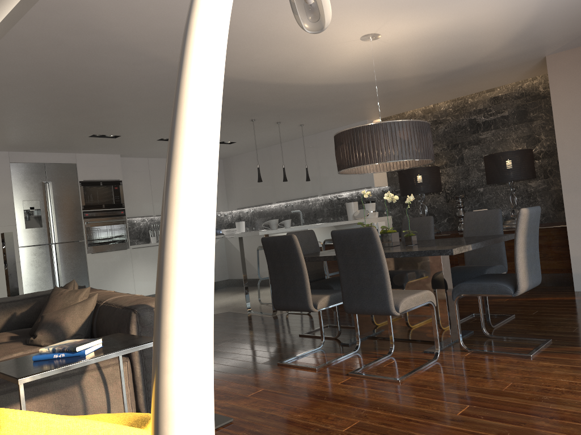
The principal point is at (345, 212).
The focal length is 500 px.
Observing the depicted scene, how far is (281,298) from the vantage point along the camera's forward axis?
145 inches

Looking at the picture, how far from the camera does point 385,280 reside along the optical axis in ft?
10.0

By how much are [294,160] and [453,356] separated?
19.0 ft

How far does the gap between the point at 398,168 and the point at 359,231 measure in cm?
147

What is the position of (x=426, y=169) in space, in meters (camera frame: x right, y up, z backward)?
(1.11, 0.59, -6.81)

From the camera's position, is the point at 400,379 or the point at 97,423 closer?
the point at 97,423

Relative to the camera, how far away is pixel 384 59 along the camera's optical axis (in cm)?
477

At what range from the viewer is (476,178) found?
690 cm

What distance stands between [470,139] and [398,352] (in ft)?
13.2

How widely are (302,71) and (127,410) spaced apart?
11.0ft

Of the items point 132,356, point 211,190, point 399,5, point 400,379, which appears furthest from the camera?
point 399,5

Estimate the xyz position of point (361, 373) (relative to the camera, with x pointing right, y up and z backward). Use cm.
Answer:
(10, -105, -325)

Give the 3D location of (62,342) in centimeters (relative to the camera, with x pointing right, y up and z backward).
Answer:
(-130, -60, -229)

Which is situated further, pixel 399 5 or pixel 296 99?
pixel 296 99

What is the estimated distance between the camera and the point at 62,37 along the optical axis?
3.45 metres

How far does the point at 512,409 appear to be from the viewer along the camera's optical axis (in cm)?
246

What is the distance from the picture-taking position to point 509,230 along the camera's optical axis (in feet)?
19.3

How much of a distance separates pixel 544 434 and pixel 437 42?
11.1ft

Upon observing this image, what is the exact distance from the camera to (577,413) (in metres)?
2.32

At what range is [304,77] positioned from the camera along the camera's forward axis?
506 cm

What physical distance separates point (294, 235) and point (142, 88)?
8.07 ft

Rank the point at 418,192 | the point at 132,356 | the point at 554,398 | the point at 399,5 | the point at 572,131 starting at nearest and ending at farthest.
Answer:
the point at 554,398 → the point at 132,356 → the point at 399,5 → the point at 572,131 → the point at 418,192

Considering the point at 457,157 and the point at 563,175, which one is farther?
the point at 457,157
